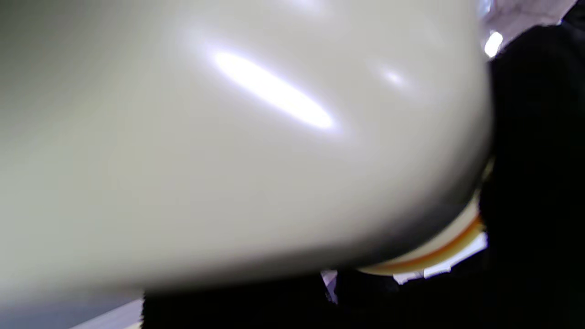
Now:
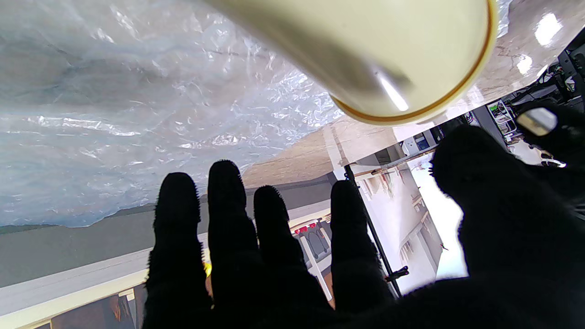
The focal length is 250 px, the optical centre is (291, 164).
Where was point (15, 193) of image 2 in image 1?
out of view
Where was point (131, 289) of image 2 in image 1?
out of view
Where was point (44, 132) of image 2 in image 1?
out of view
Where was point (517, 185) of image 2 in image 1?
on the gripper
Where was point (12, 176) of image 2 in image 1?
out of view
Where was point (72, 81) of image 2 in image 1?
out of view
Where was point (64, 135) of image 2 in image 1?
out of view
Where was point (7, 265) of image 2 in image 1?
out of view
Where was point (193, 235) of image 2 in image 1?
on the gripper
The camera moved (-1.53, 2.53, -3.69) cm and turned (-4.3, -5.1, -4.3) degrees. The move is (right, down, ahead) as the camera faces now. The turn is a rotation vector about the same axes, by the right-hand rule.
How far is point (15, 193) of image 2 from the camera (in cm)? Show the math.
Same point in image 1: out of view, so can't triangulate
Depth by eye ≈ 25.6 cm
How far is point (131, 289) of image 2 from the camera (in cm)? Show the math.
Same point in image 1: out of view, so can't triangulate
Depth by eye ≈ 38.3 cm
